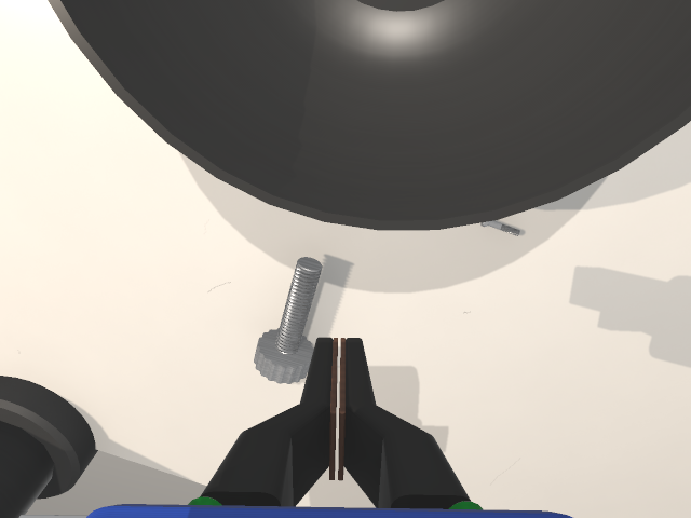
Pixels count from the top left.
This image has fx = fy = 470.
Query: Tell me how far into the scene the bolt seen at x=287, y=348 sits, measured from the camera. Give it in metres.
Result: 0.226m.
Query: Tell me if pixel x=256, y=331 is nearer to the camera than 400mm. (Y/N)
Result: Y.
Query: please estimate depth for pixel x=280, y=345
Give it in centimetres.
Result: 22.6cm.
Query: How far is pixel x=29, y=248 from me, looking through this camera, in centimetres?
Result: 23.7cm.
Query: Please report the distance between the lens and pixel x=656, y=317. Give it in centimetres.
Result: 22.1cm.
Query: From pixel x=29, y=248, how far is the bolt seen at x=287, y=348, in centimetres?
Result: 14.2cm.
